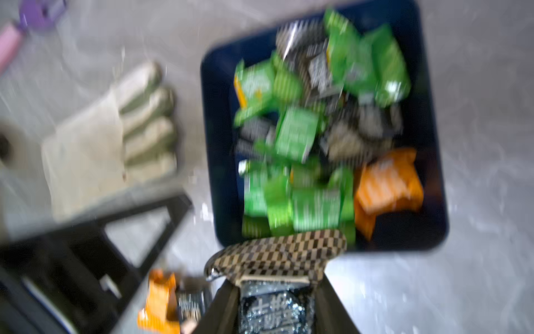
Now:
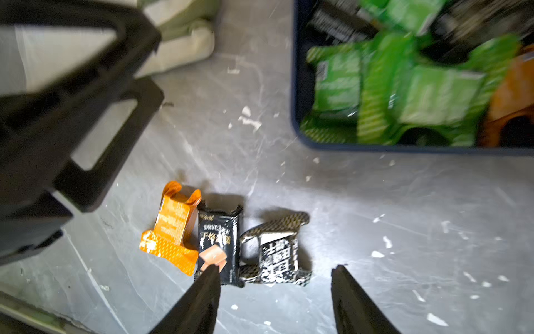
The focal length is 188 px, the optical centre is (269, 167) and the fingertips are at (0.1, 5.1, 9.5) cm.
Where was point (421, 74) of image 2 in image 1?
[298, 195]
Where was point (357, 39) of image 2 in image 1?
[267, 160]
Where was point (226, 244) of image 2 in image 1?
[198, 317]
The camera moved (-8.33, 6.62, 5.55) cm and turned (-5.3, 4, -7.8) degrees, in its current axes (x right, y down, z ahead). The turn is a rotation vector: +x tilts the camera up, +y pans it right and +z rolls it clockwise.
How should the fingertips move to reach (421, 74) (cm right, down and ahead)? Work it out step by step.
Same point in image 1: (298, 195)
Lens distortion: small
Corrected for the turn = (298, 195) rotated by (5.3, -4, 7.8) degrees = (282, 180)
Shift in x = 282 − 421 = -139 px
Pixels from centre = 282 − 269 = 13 px
Depth = (focal length × move right − pixels from centre × move ahead) / shift = (188 × (-8.33) − 13 × 5.55) / (-139) = (-1566.04 − 72.15) / (-139) = -1638.19 / (-139) = 11.8 cm
Right of the camera ≈ 9.6 cm
Down from the camera ≈ -5.5 cm
From the fingertips = (right, down, depth) − fingertips = (9.6, -5.5, 11.8) − (0.1, 5.1, 9.5) = (9.5, -10.6, 2.3) cm
Between the fingers? no
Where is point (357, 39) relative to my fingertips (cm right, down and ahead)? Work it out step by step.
Same point in image 1: (267, 160)
Lens distortion: small, but non-square pixels can throw off triangulation
Depth ≈ 14.7 cm
Right of the camera ≈ 6.9 cm
Down from the camera ≈ -9.3 cm
From the fingertips = (right, down, depth) − fingertips = (6.9, -9.3, 14.7) − (0.1, 5.1, 9.5) = (6.8, -14.4, 5.2) cm
Between the fingers? no
